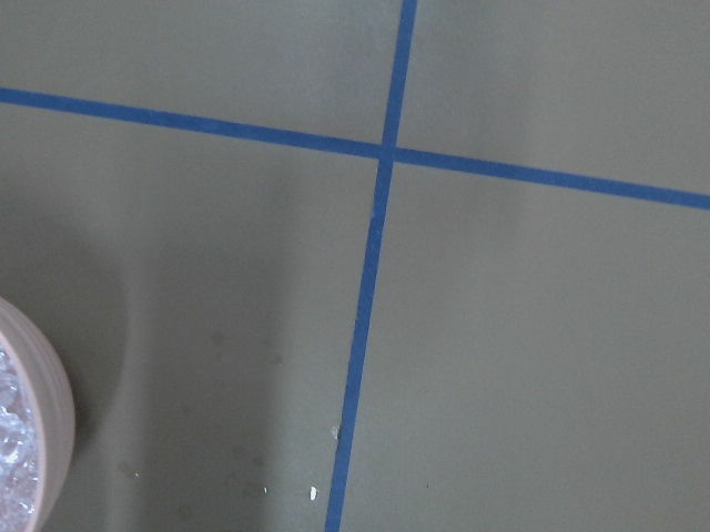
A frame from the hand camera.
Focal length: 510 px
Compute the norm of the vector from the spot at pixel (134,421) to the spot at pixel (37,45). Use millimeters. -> around 262 millimeters
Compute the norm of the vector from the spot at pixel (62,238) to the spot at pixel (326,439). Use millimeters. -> around 224 millimeters
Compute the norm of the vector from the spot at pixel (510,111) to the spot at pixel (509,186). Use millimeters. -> around 52 millimeters
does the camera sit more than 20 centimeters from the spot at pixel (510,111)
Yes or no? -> yes
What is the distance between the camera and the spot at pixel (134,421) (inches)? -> around 13.6 inches
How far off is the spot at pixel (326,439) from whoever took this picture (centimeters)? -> around 34.9 centimeters
